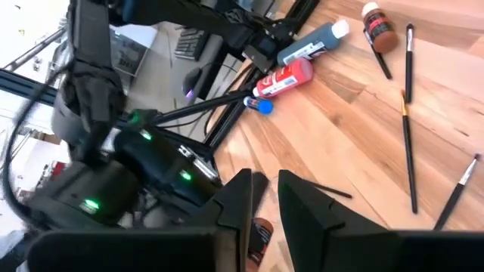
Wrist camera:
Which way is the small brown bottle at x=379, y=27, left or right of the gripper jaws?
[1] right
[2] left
1
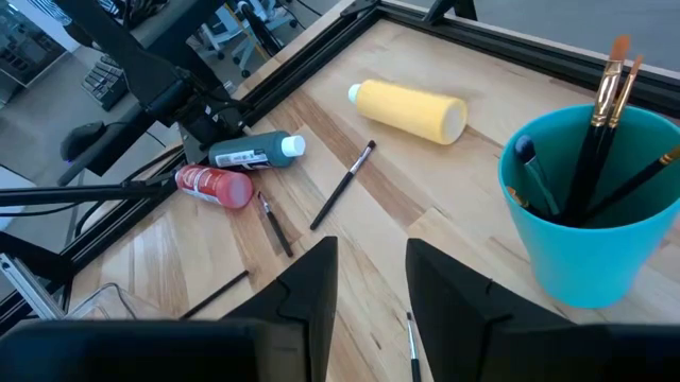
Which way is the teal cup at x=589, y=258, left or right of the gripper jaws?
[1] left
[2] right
2
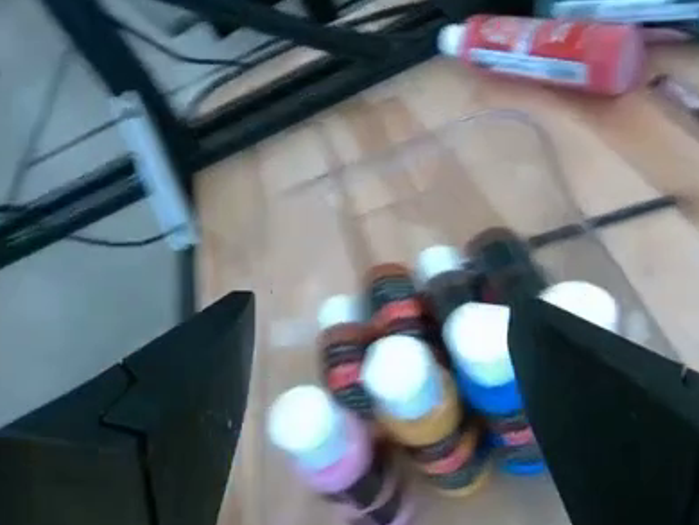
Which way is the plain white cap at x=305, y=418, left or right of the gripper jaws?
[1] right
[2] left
2
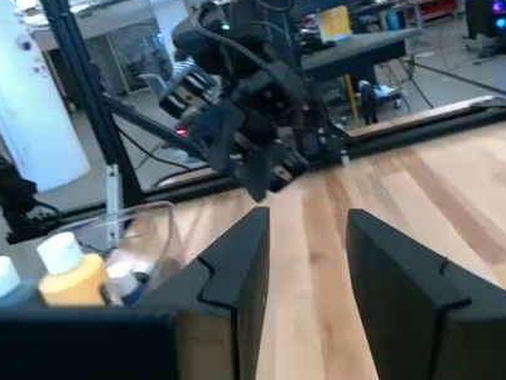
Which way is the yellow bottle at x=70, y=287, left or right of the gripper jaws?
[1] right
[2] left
2
